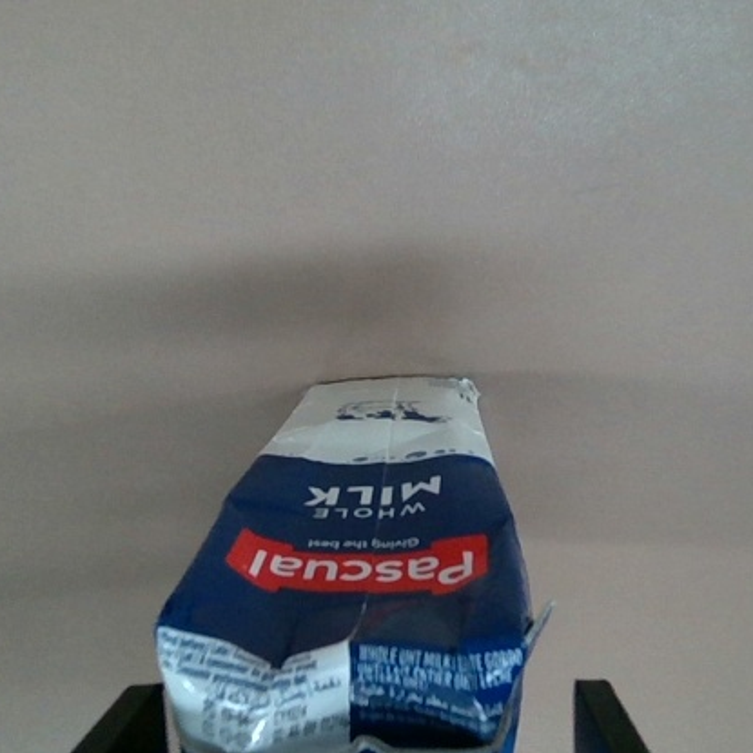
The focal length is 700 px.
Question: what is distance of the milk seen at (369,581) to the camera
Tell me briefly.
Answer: Maybe 14.1cm.

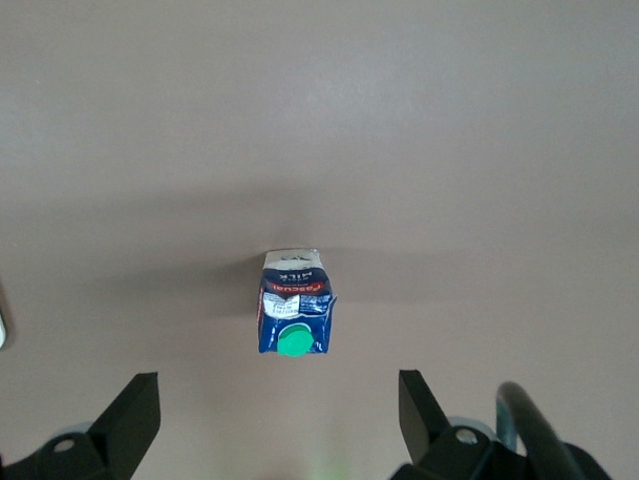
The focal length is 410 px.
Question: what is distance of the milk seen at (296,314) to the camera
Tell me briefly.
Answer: Maybe 38.0cm.

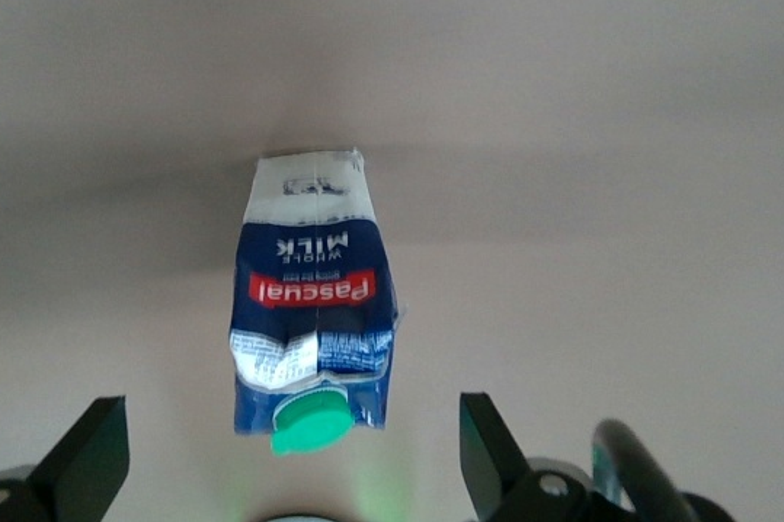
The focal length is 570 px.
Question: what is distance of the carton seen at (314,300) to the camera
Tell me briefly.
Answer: Maybe 23.7cm.

